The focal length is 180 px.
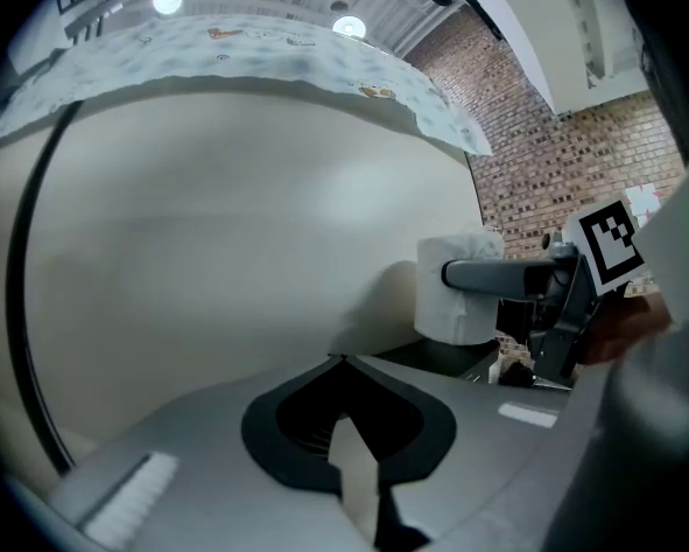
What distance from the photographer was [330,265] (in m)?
0.19

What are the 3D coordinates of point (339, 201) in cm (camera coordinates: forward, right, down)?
(20.4, -0.6, -9.1)

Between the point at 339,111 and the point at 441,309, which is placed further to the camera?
the point at 339,111

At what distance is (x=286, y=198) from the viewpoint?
177mm

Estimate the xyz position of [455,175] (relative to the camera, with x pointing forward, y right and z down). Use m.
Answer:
(0.328, 0.252, -0.227)

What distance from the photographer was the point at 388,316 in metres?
0.22

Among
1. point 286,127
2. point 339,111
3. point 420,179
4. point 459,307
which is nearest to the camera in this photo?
point 459,307

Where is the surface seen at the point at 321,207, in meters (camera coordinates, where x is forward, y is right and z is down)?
(0.193, -0.027, -0.079)

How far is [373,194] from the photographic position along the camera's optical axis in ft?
0.74

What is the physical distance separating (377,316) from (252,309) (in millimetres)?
141

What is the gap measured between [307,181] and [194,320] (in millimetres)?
189

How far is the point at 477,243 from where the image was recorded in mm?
130

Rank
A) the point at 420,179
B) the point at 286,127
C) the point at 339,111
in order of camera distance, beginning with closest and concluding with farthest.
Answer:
the point at 286,127
the point at 339,111
the point at 420,179

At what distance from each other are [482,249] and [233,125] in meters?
0.30

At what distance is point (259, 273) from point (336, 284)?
8.1 centimetres

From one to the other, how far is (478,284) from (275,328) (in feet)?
0.60

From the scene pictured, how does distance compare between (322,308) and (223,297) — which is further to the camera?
(322,308)

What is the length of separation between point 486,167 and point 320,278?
2.57 m

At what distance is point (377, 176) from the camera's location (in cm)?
23.1

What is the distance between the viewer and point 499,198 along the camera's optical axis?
1.48 metres

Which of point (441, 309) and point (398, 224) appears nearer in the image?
point (441, 309)

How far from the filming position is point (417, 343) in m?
0.22

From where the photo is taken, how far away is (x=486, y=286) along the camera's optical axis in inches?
4.42
